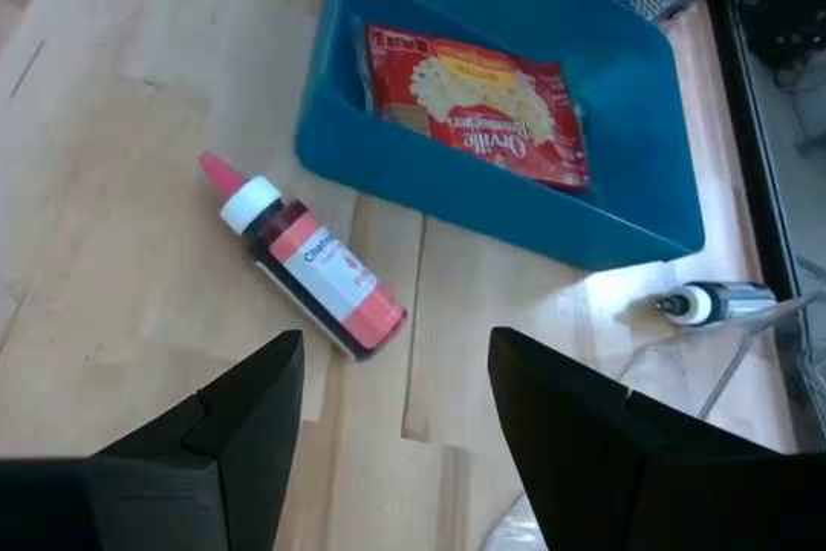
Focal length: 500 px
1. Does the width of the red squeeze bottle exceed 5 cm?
No
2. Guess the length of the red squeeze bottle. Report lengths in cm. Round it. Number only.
12
